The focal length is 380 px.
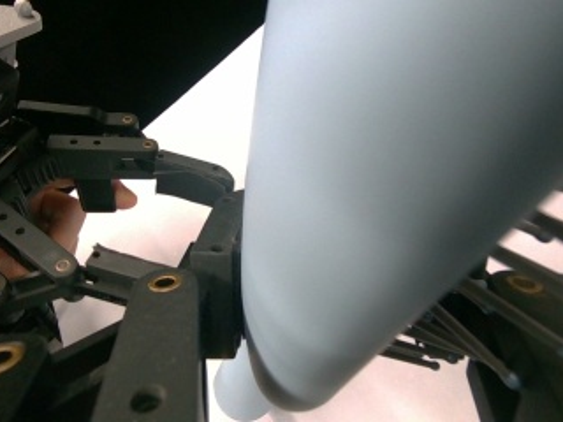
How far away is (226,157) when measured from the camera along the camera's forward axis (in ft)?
1.162

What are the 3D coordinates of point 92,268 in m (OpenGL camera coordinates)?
(-0.070, -0.021, -0.143)

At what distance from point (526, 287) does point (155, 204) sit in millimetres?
333

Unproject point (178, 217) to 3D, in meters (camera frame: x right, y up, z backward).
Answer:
(-0.088, -0.005, -0.332)

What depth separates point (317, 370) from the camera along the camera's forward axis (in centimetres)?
7.5

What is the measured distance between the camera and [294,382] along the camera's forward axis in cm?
8.1

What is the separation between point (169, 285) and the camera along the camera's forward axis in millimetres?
73

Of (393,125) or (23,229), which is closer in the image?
(393,125)

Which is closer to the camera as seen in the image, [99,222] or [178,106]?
[99,222]

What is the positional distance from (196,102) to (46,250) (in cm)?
34.3

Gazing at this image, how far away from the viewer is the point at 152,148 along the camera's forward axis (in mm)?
186

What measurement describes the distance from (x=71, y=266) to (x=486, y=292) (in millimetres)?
136

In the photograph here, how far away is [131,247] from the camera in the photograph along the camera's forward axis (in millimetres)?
337

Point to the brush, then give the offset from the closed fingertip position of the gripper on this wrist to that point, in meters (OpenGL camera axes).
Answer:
(410, 176), offset (0.002, 0.010, 0.072)

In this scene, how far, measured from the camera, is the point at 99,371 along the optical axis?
0.066 m

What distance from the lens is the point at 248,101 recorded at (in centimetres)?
39.9

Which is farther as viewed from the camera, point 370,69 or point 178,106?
point 178,106

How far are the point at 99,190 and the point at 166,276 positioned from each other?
155 mm
